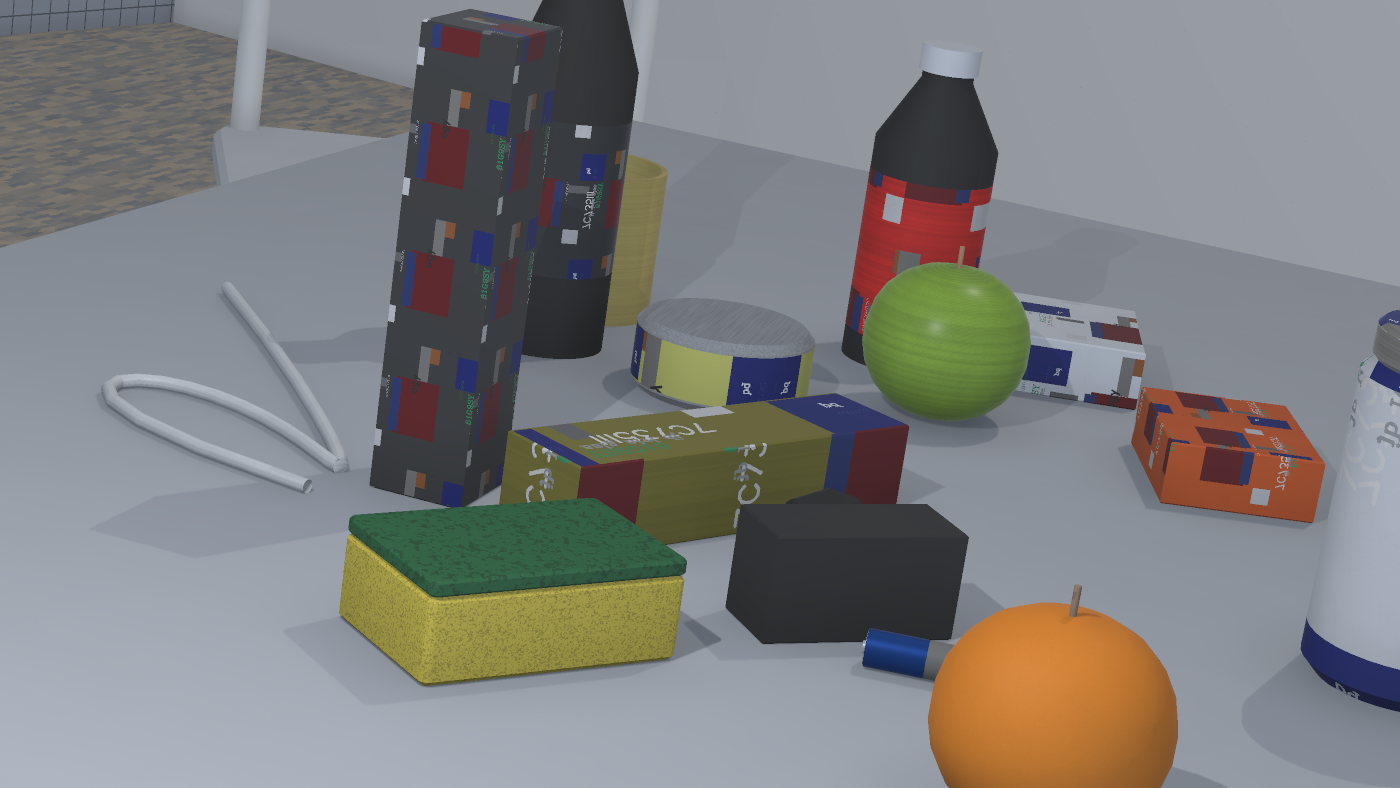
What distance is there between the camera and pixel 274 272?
146.1 centimetres

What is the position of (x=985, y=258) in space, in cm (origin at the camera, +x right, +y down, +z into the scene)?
(17.1, -8.1, 171.7)

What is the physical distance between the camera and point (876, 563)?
1065 millimetres

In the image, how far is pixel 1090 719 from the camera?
2.908 feet

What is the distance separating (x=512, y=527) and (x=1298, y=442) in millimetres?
447

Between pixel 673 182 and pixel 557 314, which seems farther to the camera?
pixel 673 182

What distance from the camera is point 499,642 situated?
984 millimetres

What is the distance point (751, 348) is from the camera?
1.321m

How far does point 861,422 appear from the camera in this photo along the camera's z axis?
1214 millimetres

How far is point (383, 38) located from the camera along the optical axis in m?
5.509

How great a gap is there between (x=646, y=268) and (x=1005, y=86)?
134.03 inches

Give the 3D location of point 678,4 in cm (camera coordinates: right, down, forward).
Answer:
(-3.8, -69.5, 512.2)

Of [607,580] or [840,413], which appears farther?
[840,413]

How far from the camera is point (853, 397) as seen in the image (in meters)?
1.389

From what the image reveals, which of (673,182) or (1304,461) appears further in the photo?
(673,182)

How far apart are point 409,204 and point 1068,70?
3.690m

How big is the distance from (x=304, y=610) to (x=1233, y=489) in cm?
46.6
